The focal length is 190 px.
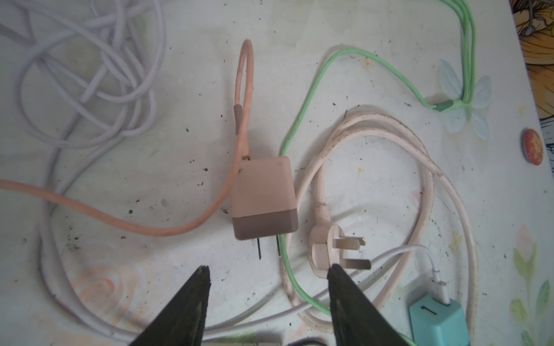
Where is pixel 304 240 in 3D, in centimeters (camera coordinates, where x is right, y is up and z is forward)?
(2.8, -5.7, 15.9)

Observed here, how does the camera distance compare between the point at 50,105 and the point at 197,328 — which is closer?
the point at 197,328

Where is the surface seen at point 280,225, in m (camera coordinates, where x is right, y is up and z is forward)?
(0.006, -0.034, 0.121)

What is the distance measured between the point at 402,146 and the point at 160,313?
0.21m

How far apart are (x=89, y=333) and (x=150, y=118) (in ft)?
0.40

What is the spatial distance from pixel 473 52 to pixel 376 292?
29.5cm

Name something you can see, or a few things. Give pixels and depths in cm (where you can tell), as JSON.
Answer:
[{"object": "coiled cream cable", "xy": [396, 137]}, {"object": "tangled white cable", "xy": [89, 75]}, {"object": "pink charger plug", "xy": [263, 197], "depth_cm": 12.1}, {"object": "cream three-pin plug", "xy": [327, 248], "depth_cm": 13.4}]

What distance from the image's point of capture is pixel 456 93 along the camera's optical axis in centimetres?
23.7

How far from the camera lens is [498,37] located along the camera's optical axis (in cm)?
27.6

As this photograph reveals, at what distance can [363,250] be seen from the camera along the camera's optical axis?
0.18 meters

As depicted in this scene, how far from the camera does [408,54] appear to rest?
215mm

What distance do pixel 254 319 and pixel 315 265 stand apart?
0.06 metres

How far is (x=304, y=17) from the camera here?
6.89 inches

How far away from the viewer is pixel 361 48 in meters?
0.19

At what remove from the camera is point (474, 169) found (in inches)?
9.36

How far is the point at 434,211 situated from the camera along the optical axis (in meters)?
0.21

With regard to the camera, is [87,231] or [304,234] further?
[304,234]

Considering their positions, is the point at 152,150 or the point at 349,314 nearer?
the point at 349,314
